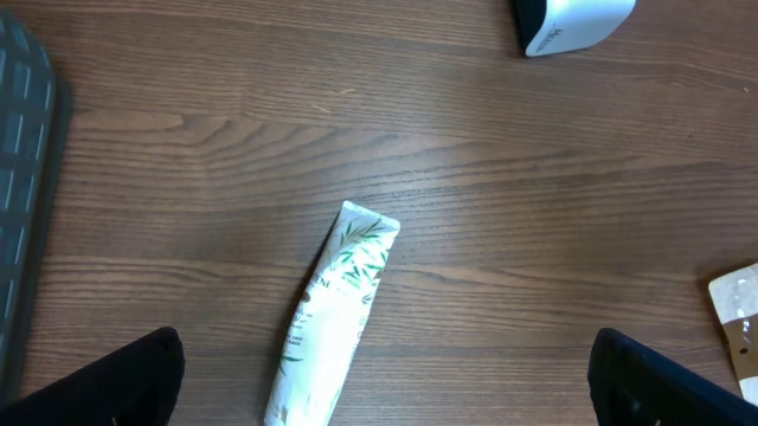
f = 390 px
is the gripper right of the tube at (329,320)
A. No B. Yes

B

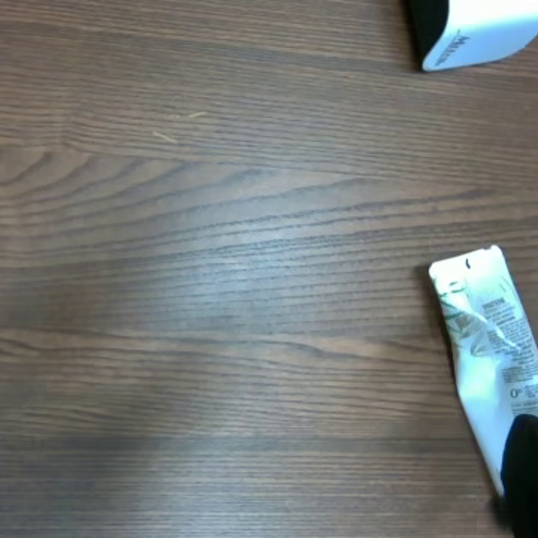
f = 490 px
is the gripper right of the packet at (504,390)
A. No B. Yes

A

